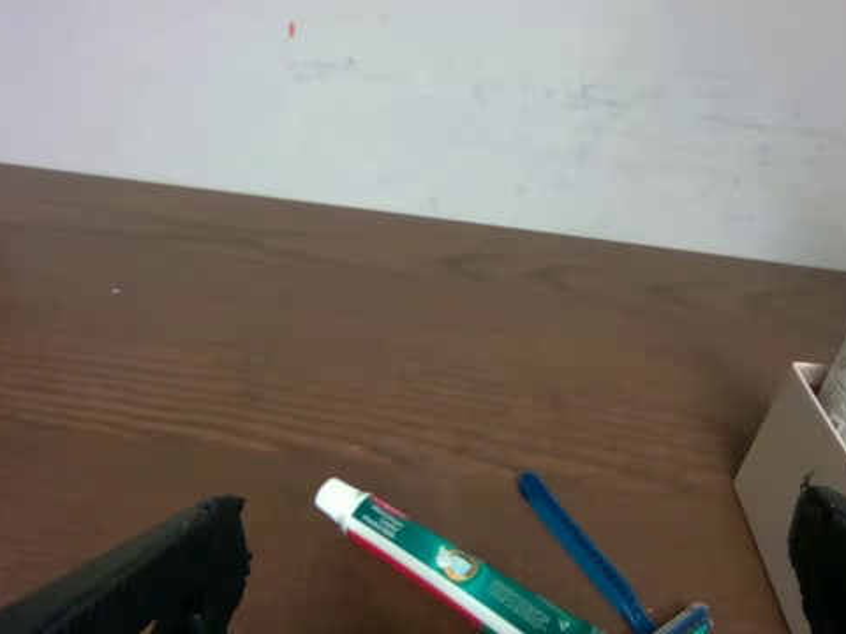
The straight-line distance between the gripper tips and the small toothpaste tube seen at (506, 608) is 17 cm.
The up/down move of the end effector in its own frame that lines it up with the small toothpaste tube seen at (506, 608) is 15 cm down.
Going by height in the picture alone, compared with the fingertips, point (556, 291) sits higher.
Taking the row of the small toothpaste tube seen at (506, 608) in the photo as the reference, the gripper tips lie above it.
